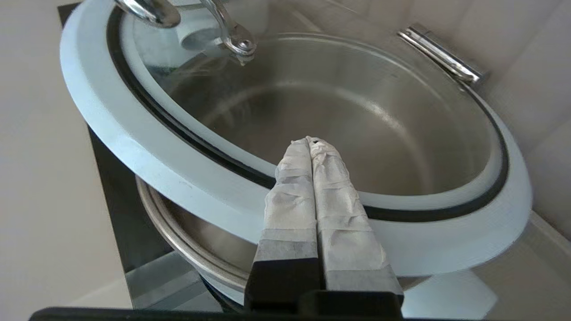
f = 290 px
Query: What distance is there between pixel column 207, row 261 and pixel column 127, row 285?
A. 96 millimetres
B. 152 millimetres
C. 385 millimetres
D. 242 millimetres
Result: B
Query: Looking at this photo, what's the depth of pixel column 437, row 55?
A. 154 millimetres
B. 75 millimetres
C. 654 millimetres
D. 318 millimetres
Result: D
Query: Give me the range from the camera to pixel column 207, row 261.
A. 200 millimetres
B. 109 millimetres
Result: A
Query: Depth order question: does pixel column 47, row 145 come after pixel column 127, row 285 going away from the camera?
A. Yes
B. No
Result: A
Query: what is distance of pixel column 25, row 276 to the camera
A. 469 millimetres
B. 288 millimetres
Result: B
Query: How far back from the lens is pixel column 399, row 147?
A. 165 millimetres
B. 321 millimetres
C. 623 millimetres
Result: B
